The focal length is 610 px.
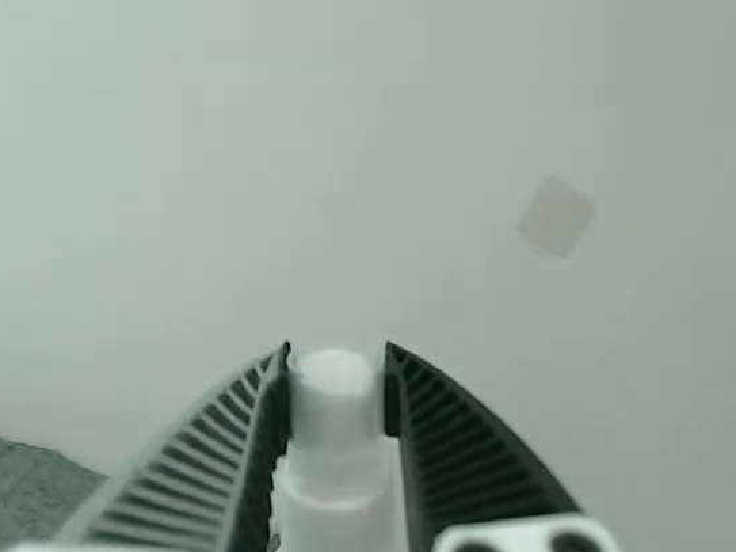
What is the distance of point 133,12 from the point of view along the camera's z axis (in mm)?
478

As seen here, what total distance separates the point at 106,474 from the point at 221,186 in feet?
0.875

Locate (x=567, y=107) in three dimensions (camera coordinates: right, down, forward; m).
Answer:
(0.177, -0.149, 0.539)

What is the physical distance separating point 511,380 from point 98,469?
0.374 m

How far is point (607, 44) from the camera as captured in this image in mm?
535

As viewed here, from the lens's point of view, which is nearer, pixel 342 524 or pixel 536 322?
pixel 342 524

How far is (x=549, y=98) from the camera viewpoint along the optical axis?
53.5cm

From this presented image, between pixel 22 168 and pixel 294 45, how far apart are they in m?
0.237

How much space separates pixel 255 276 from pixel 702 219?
0.418 meters

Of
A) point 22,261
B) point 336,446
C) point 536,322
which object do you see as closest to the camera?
point 336,446

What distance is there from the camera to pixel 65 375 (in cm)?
51.5

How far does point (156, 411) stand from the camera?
0.531 meters

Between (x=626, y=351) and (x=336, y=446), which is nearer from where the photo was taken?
(x=336, y=446)

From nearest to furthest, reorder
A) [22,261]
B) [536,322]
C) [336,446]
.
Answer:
[336,446], [22,261], [536,322]

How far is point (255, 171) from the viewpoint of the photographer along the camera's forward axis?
20.09 inches

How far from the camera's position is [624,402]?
59.5cm

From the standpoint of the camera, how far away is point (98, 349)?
0.515 meters

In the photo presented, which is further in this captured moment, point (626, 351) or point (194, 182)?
point (626, 351)

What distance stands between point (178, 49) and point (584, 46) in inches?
13.61

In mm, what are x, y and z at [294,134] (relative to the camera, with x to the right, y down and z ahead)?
(-61, -118, 510)

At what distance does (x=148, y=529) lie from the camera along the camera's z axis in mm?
79

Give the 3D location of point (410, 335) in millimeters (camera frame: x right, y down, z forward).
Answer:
(38, 54, 553)

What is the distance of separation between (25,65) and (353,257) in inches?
11.69
